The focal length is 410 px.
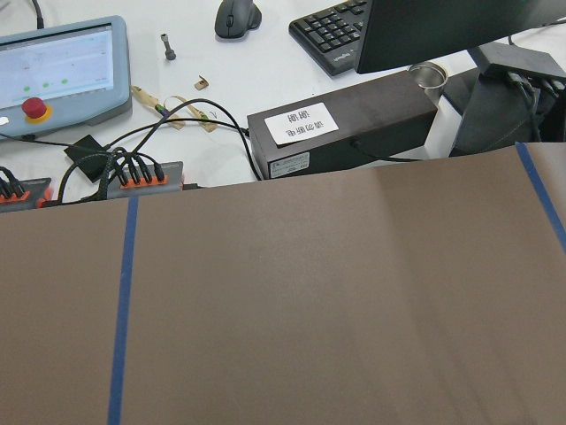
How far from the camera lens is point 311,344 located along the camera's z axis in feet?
1.09

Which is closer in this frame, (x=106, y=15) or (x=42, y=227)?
(x=42, y=227)

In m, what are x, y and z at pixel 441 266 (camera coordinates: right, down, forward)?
(0.140, 0.049, 0.364)

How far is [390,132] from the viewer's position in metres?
0.51

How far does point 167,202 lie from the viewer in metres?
0.41

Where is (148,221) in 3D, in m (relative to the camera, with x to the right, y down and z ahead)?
(-0.132, 0.010, 0.396)

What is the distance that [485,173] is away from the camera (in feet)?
1.35

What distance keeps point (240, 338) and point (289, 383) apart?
5.3cm

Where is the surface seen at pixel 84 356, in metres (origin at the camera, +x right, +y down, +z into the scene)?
(-0.162, 0.118, 0.332)

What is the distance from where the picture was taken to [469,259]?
366mm

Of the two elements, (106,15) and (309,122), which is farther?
(106,15)

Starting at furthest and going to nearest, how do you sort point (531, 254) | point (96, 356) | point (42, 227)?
point (42, 227)
point (531, 254)
point (96, 356)

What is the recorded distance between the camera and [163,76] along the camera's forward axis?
65.4cm

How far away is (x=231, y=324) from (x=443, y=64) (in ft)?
1.76

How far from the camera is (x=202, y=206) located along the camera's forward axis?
15.86 inches

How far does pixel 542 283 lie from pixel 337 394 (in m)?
0.20

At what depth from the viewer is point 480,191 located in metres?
0.40

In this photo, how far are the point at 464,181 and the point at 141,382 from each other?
347 millimetres

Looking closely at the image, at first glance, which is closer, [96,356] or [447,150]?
[96,356]

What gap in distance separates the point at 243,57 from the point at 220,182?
25.3 centimetres

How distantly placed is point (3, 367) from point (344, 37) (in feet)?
2.03

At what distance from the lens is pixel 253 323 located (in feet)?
1.12

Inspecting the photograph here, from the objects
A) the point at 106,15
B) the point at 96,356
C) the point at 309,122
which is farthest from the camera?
the point at 106,15
